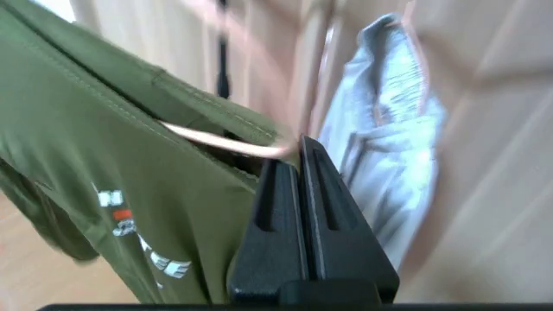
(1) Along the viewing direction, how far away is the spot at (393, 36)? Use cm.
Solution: 38.1 centimeters
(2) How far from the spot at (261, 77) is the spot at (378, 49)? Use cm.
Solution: 41.4 centimeters
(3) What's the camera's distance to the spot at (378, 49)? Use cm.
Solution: 40.6 centimeters
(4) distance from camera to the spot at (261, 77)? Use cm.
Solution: 76.9 centimeters
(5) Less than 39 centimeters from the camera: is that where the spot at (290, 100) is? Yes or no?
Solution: No
